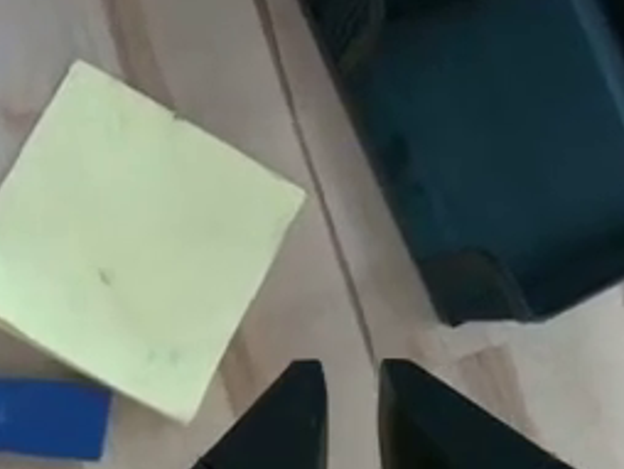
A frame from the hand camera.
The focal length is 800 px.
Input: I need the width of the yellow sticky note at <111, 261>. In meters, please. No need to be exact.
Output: 0.08 m or so.
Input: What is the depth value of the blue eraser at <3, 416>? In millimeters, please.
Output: 210 mm from the camera.
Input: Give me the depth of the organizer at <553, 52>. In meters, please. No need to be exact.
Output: 0.26 m from the camera.
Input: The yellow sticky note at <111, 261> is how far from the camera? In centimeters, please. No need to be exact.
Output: I'd say 22 cm.
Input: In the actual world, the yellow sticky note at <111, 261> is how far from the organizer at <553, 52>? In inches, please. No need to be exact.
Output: Close to 6 in.
